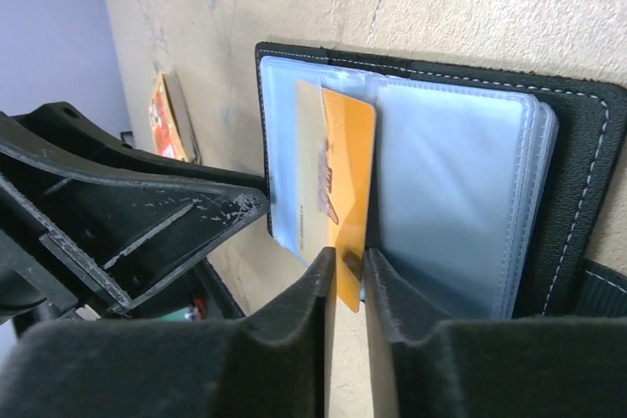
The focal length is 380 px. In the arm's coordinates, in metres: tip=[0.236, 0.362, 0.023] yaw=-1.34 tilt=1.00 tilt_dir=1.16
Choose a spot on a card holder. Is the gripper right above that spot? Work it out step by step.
Card holder: at (592, 104)
Spot straight below the gripper: (350, 253)
Error right in the picture: about 0.073 m
Error up in the picture: about 0.062 m
Picture right, in the arm's axes = (cos(yaw), sin(yaw)) = (cos(-1.34), sin(-1.34)) = (0.229, -0.973)
Picture up, in the arm's axes = (-sin(yaw), cos(yaw)) = (0.973, 0.229)
Move = error right * picture right + error up * picture up = 0.073 * (0.229, -0.973) + 0.062 * (0.973, 0.229) = (0.077, -0.057) m
New position = tip + move = (0.236, 0.362) + (0.077, -0.057) = (0.313, 0.305) m
Length of the move = sqrt(0.077^2 + (-0.057)^2) = 0.096 m
Lined up (within 0.02 m)? 0.096 >= 0.02, so no
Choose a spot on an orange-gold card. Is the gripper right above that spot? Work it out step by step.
Orange-gold card: at (335, 125)
Spot straight below the gripper: (350, 253)
Error right in the picture: about -0.008 m
Error up in the picture: about 0.049 m
Picture right, in the arm's axes = (cos(yaw), sin(yaw)) = (cos(-1.34), sin(-1.34)) = (0.229, -0.973)
Picture up, in the arm's axes = (-sin(yaw), cos(yaw)) = (0.973, 0.229)
Move = error right * picture right + error up * picture up = -0.008 * (0.229, -0.973) + 0.049 * (0.973, 0.229) = (0.046, 0.019) m
New position = tip + move = (0.236, 0.362) + (0.046, 0.019) = (0.282, 0.381) m
Length of the move = sqrt(0.046^2 + 0.019^2) = 0.050 m
Lined up (within 0.02 m)? 0.050 >= 0.02, so no
